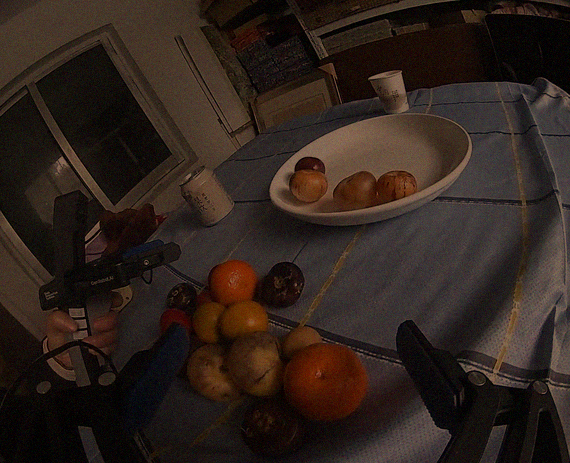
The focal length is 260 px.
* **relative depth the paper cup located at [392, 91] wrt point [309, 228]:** 0.142 m
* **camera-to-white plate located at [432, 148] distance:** 0.287 m
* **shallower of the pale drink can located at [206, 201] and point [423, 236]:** Point [423, 236]
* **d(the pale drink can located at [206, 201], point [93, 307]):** 0.239 m
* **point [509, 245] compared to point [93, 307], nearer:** Point [509, 245]
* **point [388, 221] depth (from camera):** 0.238 m
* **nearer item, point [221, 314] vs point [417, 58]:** Point [221, 314]
